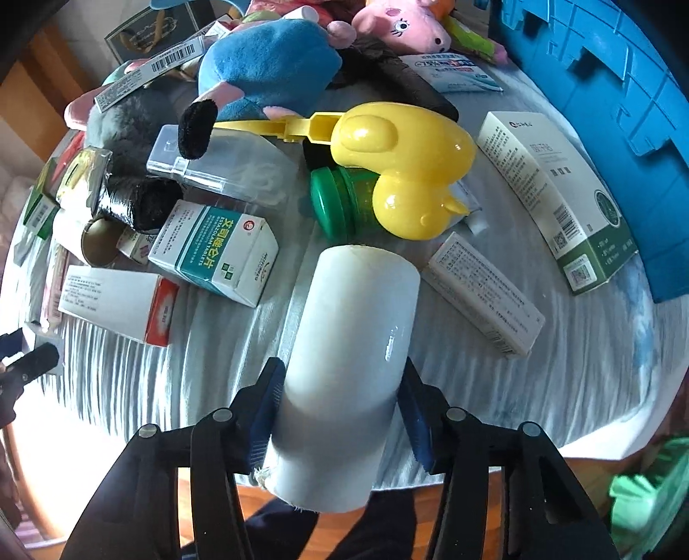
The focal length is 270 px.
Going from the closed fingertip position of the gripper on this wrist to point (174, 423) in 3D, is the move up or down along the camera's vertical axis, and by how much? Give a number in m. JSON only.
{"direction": "down", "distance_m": 0.040}

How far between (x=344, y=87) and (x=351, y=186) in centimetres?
16.4

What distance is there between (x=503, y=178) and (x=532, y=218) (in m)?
0.037

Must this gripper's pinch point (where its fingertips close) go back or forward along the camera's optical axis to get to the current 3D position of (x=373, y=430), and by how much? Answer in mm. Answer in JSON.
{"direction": "back", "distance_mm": 42}

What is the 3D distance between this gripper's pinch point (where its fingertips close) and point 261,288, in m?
0.058

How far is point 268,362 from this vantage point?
0.353ft

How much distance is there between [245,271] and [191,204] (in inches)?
2.06

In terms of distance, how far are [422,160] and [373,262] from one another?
42 millimetres

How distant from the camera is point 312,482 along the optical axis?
0.078 meters

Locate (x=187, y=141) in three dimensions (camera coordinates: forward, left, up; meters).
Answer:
(0.089, 0.067, 0.067)

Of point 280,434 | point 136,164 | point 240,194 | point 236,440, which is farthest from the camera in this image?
point 136,164

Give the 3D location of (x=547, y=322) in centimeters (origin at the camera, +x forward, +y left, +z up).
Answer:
(12.5, -12.7, -1.7)

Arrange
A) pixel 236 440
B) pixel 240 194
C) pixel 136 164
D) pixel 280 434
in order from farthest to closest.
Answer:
pixel 136 164
pixel 240 194
pixel 280 434
pixel 236 440

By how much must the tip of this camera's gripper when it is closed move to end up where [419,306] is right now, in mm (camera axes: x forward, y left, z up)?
(6, -41, 30)

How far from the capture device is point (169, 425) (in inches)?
4.82

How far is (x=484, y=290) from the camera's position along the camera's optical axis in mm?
118

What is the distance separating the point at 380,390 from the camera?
9.0 cm

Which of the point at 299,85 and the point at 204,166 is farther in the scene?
the point at 299,85

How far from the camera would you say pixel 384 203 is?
9.4 centimetres

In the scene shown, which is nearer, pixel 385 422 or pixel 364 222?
pixel 385 422

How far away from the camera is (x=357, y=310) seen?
0.309ft

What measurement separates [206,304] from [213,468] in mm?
105

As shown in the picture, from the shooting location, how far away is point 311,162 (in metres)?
0.145

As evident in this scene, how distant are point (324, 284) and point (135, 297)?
0.384 ft

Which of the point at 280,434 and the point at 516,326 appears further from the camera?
the point at 516,326

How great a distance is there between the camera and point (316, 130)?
9.7cm

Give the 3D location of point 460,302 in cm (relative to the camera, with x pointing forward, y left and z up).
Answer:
(12.6, -6.1, -0.4)
